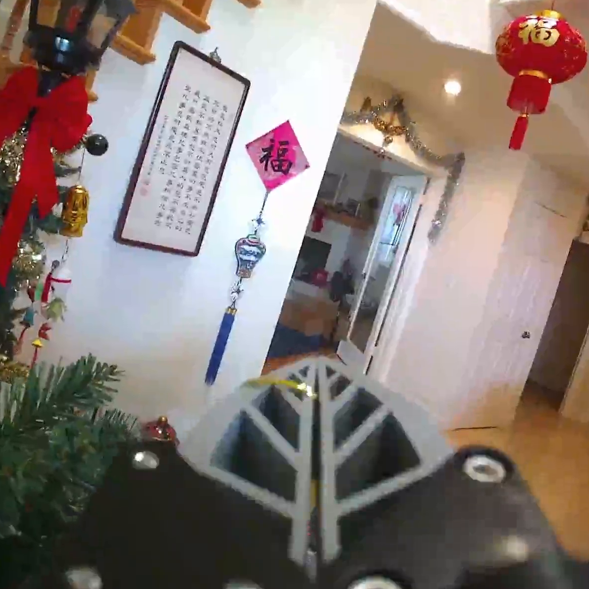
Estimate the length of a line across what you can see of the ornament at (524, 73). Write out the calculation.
Real size ≈ 30.6 cm
Edge pixels: (495, 50), (549, 92)
Size in pixels = sqrt((549 - 495)^2 + (92 - 50)^2) = 68 px
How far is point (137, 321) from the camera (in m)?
1.705
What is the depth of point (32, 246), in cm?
99.8
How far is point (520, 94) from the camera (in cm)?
208.1
